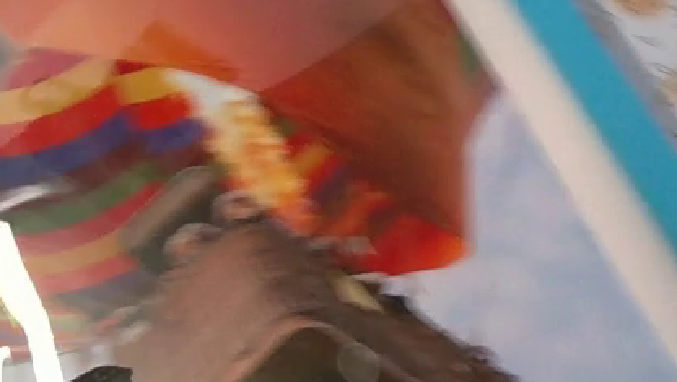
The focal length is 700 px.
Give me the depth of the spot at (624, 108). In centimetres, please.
25.4cm.
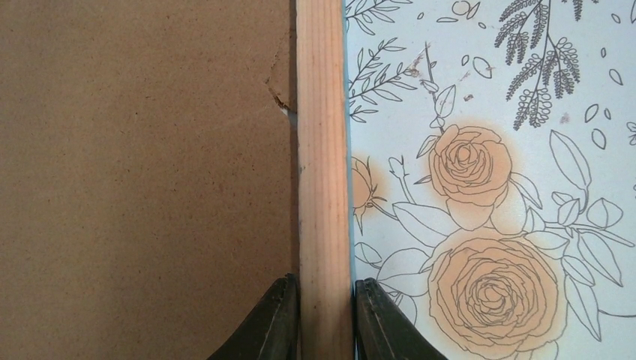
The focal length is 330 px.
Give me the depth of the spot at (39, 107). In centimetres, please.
12.9cm.
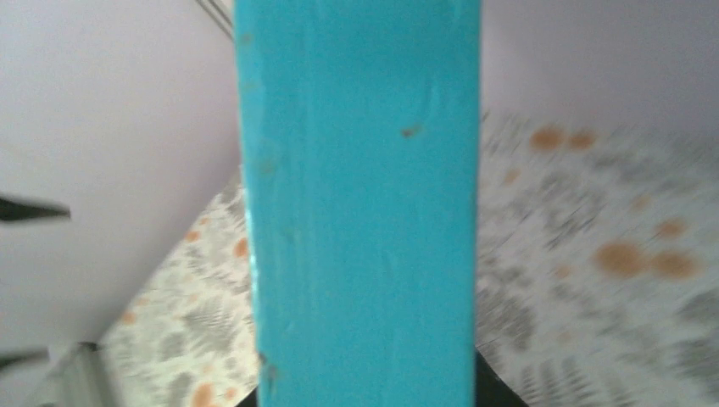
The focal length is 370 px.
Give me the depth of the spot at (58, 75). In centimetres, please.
61.7cm.
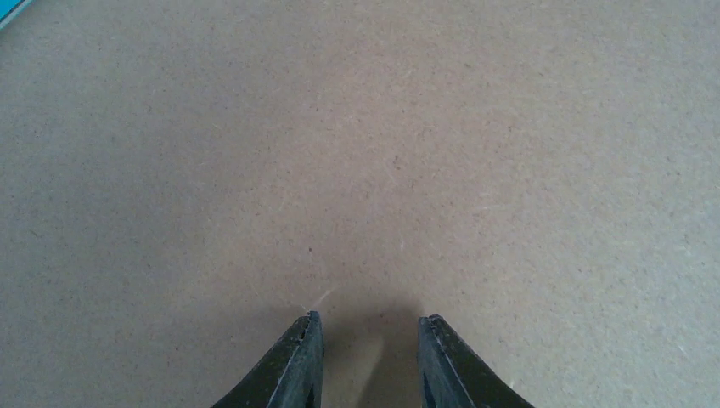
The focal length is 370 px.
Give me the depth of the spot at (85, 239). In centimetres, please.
11.9cm.
